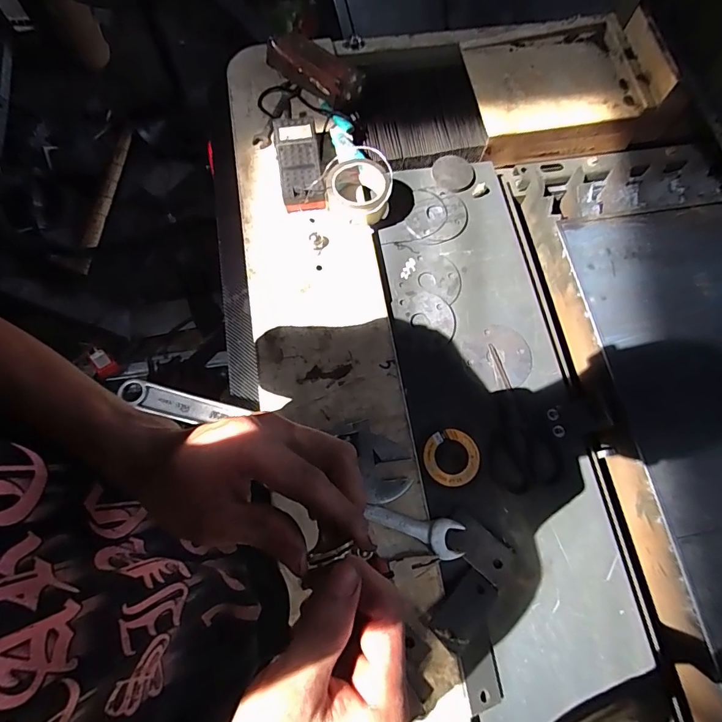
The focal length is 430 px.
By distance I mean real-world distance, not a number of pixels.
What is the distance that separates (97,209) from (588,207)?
156.0 cm

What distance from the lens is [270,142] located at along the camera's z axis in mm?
765

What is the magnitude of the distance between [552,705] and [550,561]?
0.165 m

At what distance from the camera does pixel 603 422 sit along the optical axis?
0.646 meters

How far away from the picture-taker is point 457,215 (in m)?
0.755

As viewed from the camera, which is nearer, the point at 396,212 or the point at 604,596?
the point at 604,596

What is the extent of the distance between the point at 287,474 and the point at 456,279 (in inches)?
22.54

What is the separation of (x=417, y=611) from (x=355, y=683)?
393 millimetres

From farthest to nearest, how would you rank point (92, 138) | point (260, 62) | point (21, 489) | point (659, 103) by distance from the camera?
point (92, 138) > point (260, 62) > point (659, 103) > point (21, 489)

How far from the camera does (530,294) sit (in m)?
0.716

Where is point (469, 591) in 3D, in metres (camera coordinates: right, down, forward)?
(0.141, 0.298, 0.562)

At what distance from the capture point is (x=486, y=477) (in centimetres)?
62.1

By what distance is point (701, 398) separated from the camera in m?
0.636

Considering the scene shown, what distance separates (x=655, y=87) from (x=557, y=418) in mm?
591

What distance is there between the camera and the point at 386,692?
0.201m

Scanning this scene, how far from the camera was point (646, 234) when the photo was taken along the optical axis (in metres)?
0.720

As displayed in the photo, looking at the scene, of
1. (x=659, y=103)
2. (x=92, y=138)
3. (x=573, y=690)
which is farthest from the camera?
(x=92, y=138)

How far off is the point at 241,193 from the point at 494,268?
1.466ft

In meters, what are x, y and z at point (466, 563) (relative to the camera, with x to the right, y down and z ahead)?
(0.141, 0.270, 0.579)

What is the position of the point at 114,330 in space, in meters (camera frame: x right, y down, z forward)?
(-0.814, -0.102, 1.437)

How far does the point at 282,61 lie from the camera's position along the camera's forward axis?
0.764 m

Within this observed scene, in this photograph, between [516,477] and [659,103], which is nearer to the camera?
[516,477]

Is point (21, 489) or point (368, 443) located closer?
point (21, 489)
